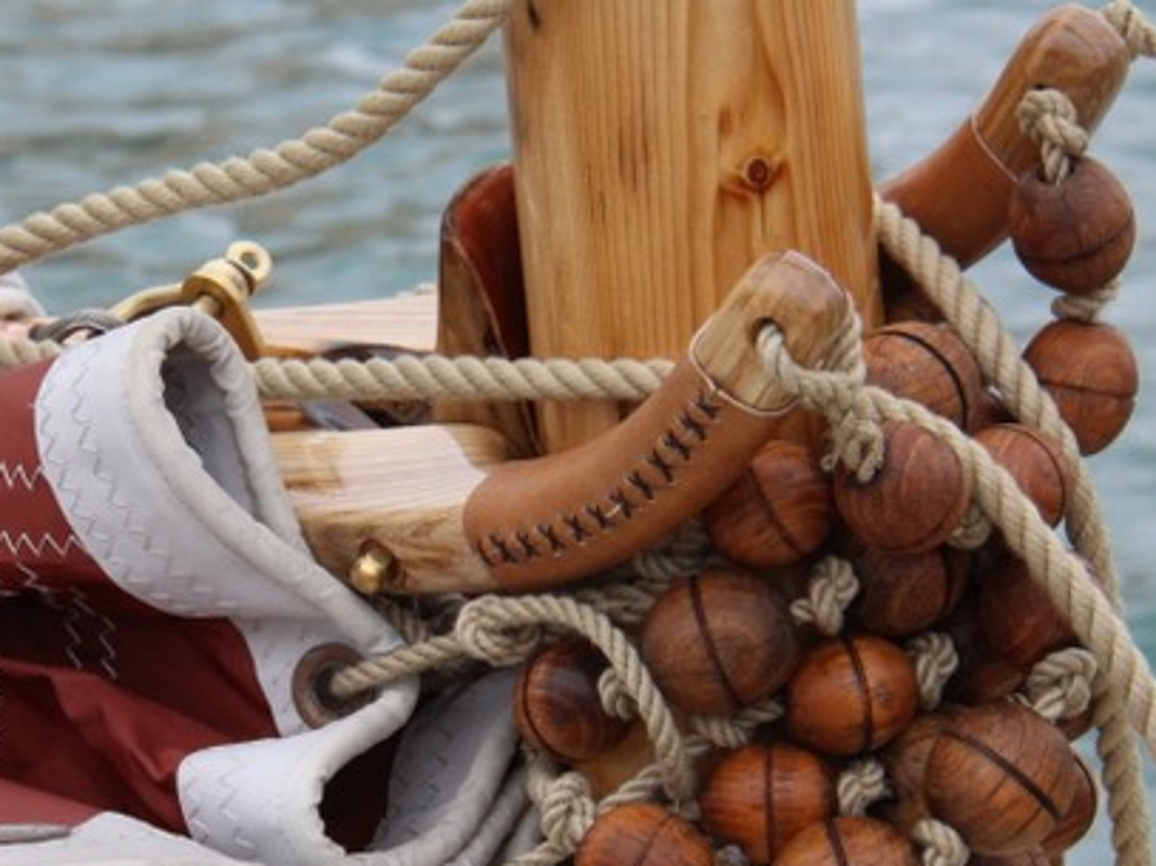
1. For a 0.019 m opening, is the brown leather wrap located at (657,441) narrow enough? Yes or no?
No
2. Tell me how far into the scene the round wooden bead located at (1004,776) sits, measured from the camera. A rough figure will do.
Maybe 1.5 m.
